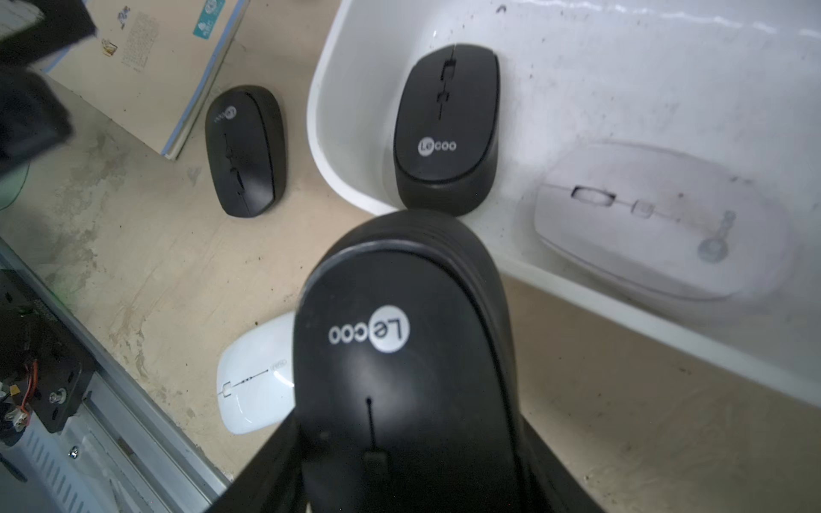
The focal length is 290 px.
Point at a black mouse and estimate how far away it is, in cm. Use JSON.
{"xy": [446, 128], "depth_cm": 15.6}
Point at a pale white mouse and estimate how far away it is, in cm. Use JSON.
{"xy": [657, 222], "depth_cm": 12.1}
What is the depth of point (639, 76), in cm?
15.6
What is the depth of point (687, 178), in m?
0.121
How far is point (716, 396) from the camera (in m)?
0.134
